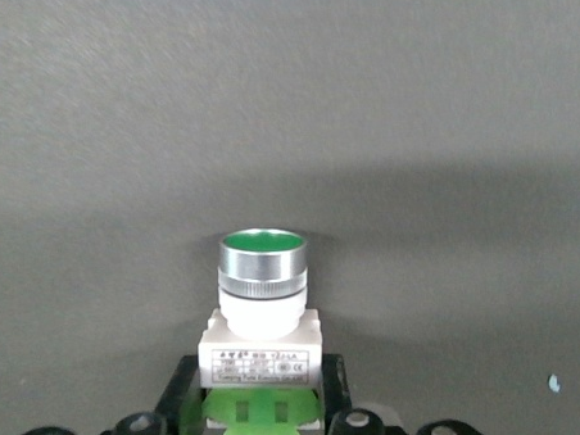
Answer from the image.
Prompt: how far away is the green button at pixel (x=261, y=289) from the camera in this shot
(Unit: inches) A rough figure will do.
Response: 6

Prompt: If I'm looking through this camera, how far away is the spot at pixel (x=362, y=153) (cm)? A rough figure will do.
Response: 16

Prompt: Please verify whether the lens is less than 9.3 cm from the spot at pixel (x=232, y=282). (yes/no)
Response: no

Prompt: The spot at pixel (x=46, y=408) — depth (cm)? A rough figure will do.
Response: 19

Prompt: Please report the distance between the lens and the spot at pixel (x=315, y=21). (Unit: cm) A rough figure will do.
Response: 16

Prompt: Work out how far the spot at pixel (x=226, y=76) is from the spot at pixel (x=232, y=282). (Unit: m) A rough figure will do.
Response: 0.07

